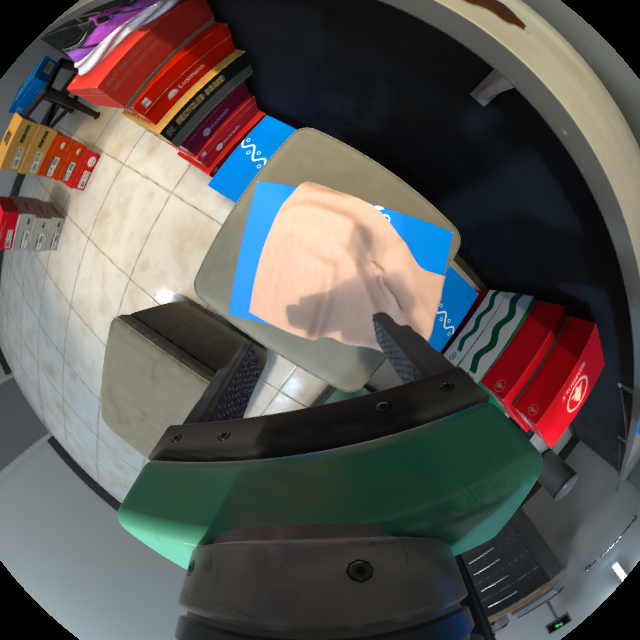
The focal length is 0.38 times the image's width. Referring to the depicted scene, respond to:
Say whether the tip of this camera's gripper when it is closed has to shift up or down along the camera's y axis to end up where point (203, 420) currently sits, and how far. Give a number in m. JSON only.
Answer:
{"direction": "down", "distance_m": 0.028}

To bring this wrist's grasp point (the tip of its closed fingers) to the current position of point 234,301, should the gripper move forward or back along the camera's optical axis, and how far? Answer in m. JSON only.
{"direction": "forward", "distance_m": 0.133}

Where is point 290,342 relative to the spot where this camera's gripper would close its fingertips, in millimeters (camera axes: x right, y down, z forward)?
(-51, 24, 263)

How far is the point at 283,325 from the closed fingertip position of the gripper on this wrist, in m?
0.15

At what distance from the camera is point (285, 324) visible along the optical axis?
32.4 centimetres

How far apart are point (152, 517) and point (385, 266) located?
0.33 meters

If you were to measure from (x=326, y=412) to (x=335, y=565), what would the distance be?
4.8 cm

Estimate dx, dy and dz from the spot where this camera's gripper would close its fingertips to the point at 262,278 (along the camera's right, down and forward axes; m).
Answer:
(-0.072, -0.073, 0.126)

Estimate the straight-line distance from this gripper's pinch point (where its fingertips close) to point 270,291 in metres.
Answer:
0.15

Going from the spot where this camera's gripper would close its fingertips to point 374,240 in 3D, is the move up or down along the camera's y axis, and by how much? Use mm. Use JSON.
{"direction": "up", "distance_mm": 123}

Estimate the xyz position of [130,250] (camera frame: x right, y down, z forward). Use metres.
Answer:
(-0.803, -0.294, 0.772)

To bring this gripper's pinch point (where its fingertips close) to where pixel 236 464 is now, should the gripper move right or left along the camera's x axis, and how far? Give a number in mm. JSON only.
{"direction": "left", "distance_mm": 18}

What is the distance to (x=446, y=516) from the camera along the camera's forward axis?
0.03m

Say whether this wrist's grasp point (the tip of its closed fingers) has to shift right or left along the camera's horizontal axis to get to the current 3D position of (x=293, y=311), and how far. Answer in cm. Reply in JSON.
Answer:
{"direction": "left", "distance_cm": 3.1}

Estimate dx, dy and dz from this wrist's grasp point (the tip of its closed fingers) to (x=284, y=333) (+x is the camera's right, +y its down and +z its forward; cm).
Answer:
(-6.2, 0.7, 25.9)

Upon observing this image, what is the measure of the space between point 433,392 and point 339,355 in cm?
39.1

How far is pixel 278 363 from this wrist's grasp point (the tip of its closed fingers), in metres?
0.71

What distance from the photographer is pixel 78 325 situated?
2.741 feet

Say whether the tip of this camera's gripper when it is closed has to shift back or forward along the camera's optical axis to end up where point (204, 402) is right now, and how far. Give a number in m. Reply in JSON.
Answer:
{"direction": "back", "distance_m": 0.076}

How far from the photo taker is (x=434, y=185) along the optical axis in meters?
0.51
